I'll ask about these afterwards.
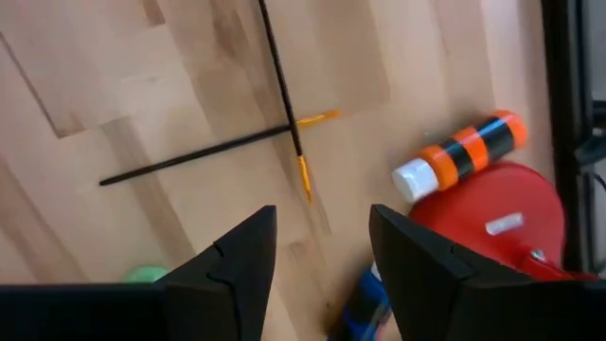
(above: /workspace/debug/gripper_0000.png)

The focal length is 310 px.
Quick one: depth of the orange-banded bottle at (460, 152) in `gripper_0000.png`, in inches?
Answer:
~8.7 in
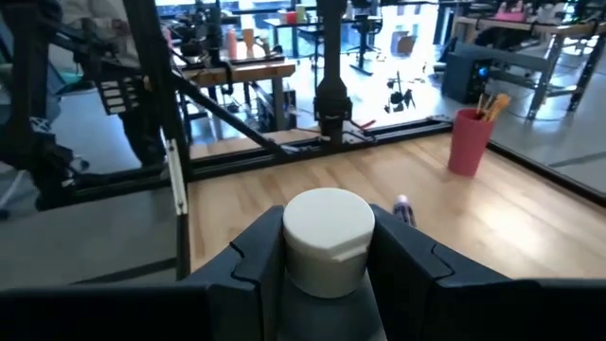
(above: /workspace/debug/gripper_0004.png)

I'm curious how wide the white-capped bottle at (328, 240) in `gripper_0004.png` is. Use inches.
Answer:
~0.9 in
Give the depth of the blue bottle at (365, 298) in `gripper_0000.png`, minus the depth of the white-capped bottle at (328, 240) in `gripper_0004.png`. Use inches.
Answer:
6.1 in
